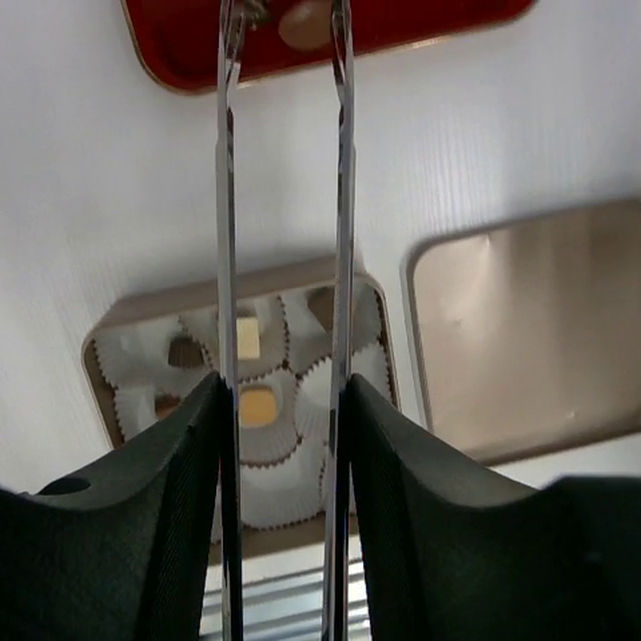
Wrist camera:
Question: From the camera's view, to sweep the lid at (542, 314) away from the gripper, do you sweep to the right?
Answer: Yes.

Question: If the arm reached for the image centre instead of the red tray at (175, 32), which way would it need to shift to reach the red tray at (175, 32), right or left?
Answer: Left.

Question: Scanning this image right to left, as in Arabic, would you reach the lid after or before the centre?
Answer: Before.

Question: If the robot shifts sideways to the camera's right, does it go away from or toward the red tray at (175, 32)?
Answer: Away from.

